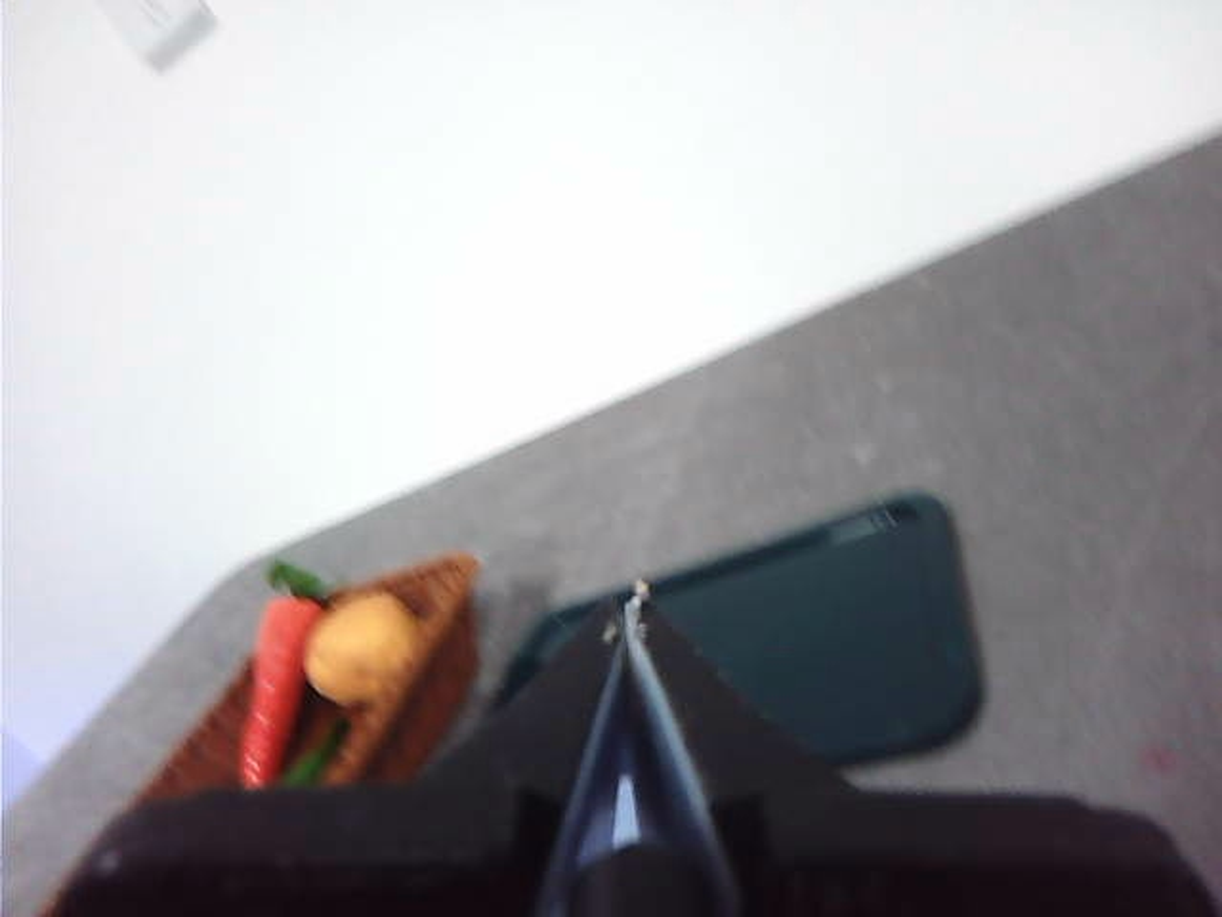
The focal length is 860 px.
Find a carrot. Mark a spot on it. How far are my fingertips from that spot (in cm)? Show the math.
Where the fingertips would meet: at (633, 662), depth ≈ 12.3 cm
Carrot: at (291, 616), depth ≈ 58.1 cm
Ahead = object depth − fingertip depth = 58.1 − 12.3 = 45.8 cm
Right of the fingertips ≈ -22.6 cm
Down from the fingertips ≈ 7.8 cm
Straight-line distance = √(ahead² + right² + down²) = √(45.8² + (-22.6)² + 7.8²) = 51.7 cm
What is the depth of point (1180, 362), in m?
0.448
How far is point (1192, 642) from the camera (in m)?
0.311
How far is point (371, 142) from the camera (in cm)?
78.1
